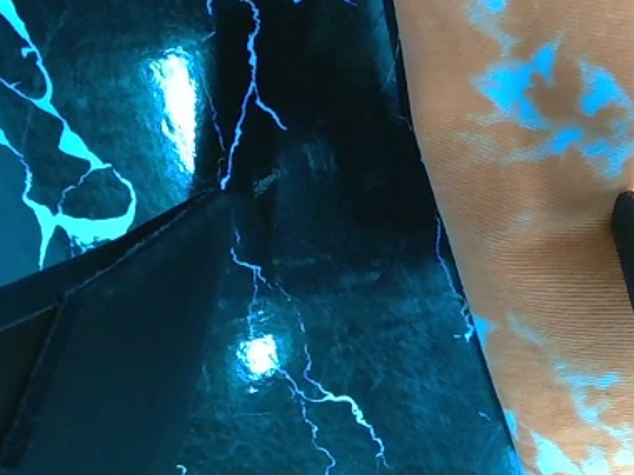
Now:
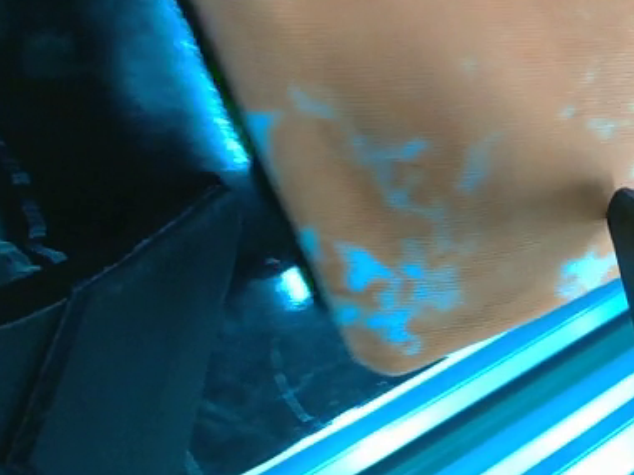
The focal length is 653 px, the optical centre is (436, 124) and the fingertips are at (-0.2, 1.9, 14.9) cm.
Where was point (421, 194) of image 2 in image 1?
[609, 415]
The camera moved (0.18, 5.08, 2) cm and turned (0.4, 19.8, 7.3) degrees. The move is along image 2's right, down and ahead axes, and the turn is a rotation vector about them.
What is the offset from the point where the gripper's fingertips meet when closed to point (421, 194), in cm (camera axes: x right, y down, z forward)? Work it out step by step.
Match in image 1: (609, 415)
Lens distortion: small
With the camera's turn undone = (609, 415) rotated by (-0.4, -19.8, -7.3) degrees = (414, 400)
Parallax in y = 400 - 194 = 206 px
Pixels from centre = 400 - 124 = 276 px
Depth = (focal length × move down - pixels from centre × move ahead) / parallax = (653 × 5.08 - 276 × 2) / 206 = (3317.24 - 552) / 206 = 2765.24 / 206 = 13.4 cm
Right of the camera = (x - centre x) × depth / focal length = (421 - 436) × 13.4 / 653 = -0.3 cm
Down from the camera = (y - centre y) × depth / focal length = (194 - 124) × 13.4 / 653 = 1.4 cm
Offset = (right, down, depth) - fingertips = (-0.3, 1.4, 13.4) - (-0.2, 1.9, 14.9) = (-0.1, -0.5, -1.5) cm
Between the fingers? maybe
